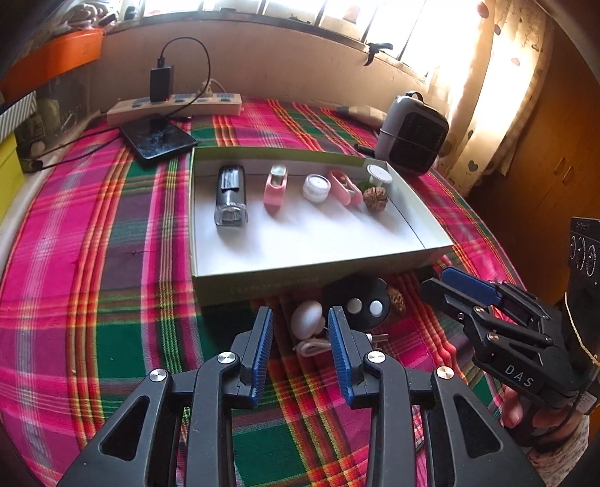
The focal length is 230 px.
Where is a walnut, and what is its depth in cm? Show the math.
Location: (374, 198)
Opposite edges: (373, 185), (378, 212)
Apparent span = √((378 − 373)² + (212 − 185)²) = 27 px
Physical span ≈ 3.0 cm
Depth = focal length × physical span / apparent span = 230 × 3.0 / 27 = 25.6 cm
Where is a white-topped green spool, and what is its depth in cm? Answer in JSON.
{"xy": [379, 175], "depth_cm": 25.0}
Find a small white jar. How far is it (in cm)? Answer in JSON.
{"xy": [316, 187], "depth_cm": 22.1}
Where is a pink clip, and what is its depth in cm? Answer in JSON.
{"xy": [275, 187], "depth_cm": 19.7}
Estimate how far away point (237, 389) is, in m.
0.067
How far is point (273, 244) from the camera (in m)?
0.185
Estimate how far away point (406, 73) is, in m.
0.487
